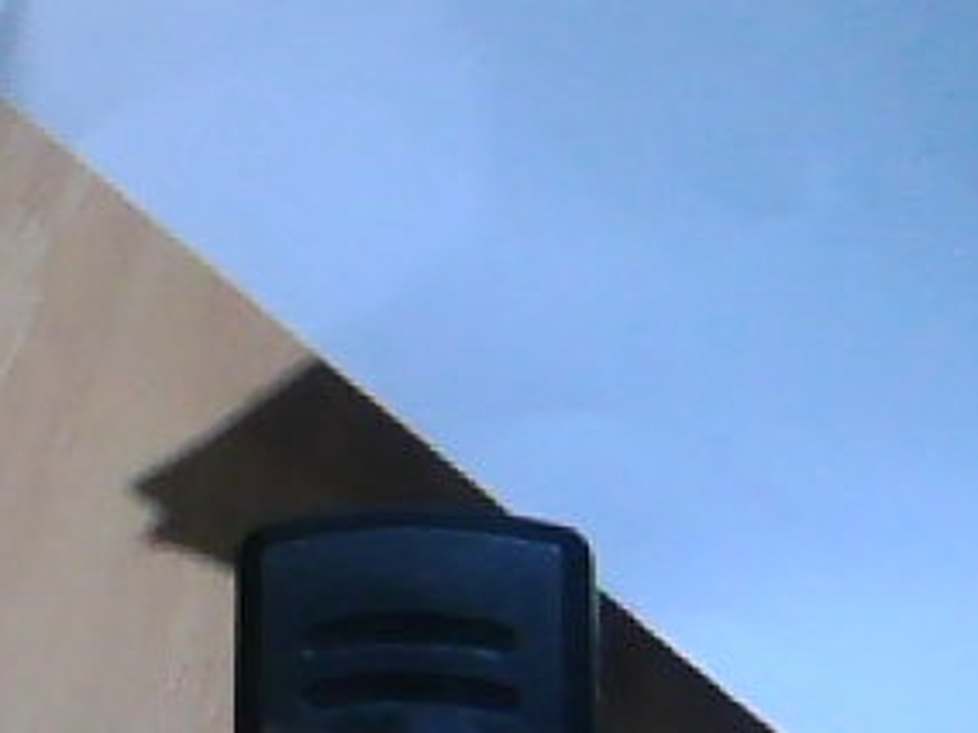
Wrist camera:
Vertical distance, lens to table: 0.23 m
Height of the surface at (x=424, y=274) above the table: 0.05 m
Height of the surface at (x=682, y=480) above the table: 0.03 m
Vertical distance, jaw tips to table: 0.11 m
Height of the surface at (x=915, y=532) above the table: 0.02 m
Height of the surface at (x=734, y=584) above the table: 0.02 m
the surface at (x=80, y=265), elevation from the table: 0.00 m
